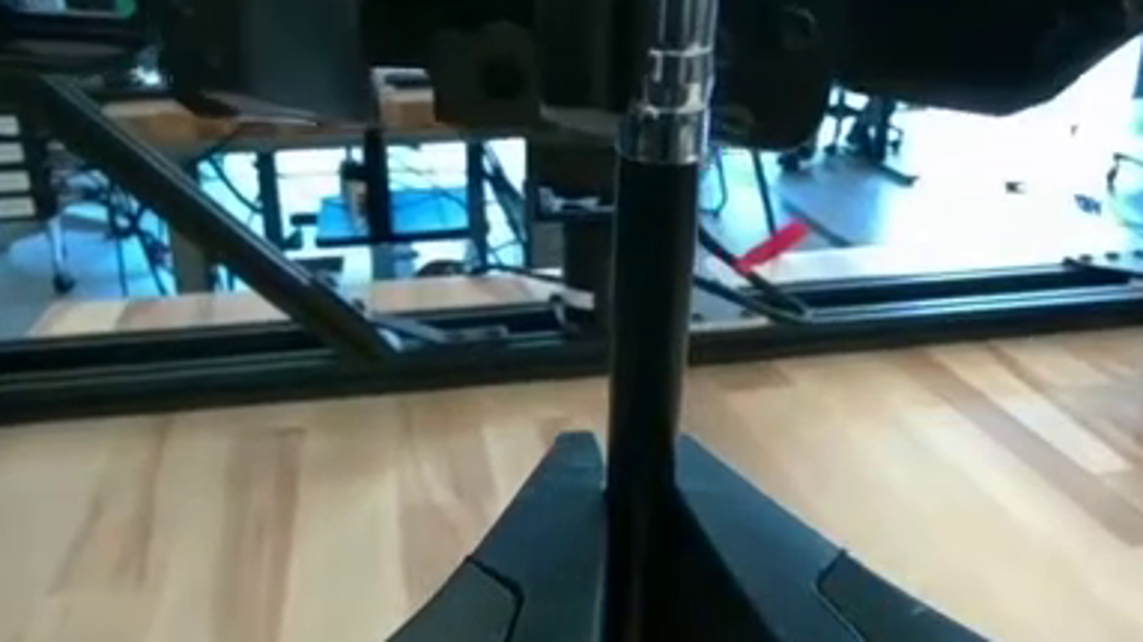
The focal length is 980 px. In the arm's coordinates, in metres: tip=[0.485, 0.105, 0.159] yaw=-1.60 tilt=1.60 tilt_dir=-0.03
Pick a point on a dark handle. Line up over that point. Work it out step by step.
Dark handle: pixel (643, 386)
Going straight down, the gripper lands: below the picture
Error right in the picture ≈ -0.001 m
Error up in the picture ≈ -0.015 m (measured parallel to the ground, though from here the point appears above the landing spot)
Picture right, in the arm's axes = (cos(yaw), sin(yaw)) = (cos(-1.60), sin(-1.60)) = (-0.029, -1.000)
Picture up, in the arm's axes = (-sin(yaw), cos(yaw)) = (1.000, -0.029)
Move = error right × picture right + error up × picture up = -0.001 × (-0.029, -1.000) + (-0.015) × (1.000, -0.029) = (-0.015, 0.001) m
Target = tip + move = (0.485, 0.105) + (-0.015, 0.001) = (0.470, 0.106) m
Distance to move = √((-0.015)² + 0.001²) = 0.015 m
Already lined up (within 0.02 m)? 0.015 < 0.02, so yes
